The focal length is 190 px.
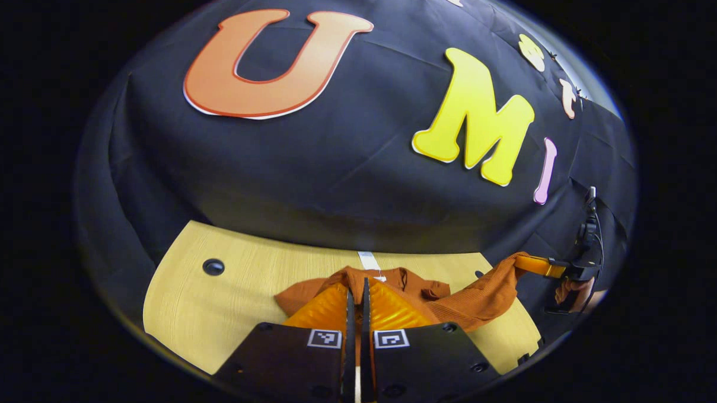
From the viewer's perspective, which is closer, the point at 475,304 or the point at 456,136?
the point at 475,304

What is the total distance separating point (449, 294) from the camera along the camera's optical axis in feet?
1.431

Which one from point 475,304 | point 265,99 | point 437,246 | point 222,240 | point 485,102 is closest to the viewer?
point 475,304

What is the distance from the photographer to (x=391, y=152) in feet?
1.054

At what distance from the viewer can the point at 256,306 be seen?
10.59 inches

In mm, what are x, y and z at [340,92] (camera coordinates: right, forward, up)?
(-29, 253, 195)

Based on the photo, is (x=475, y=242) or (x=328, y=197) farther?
(x=475, y=242)

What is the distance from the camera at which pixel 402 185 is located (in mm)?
362

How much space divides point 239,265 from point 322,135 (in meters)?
0.355

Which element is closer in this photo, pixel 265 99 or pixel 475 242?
pixel 265 99

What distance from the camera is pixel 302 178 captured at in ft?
1.053

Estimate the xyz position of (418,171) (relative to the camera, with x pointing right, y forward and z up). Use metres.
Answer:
(0.116, 0.351, 0.066)

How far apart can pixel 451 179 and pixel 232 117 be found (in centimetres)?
44.6

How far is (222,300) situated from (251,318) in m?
0.073

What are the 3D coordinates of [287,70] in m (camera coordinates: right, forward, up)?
(-0.113, 0.213, 0.234)

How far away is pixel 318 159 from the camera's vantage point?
306 mm

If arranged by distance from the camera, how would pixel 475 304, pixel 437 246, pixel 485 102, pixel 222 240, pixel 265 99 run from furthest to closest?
1. pixel 437 246
2. pixel 222 240
3. pixel 485 102
4. pixel 265 99
5. pixel 475 304

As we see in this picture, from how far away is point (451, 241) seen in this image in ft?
1.769

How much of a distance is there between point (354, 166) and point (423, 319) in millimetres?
287

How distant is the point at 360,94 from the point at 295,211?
27.5 cm

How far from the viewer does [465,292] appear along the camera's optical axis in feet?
0.706

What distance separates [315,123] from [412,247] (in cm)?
44.5

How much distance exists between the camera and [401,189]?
1.207 feet
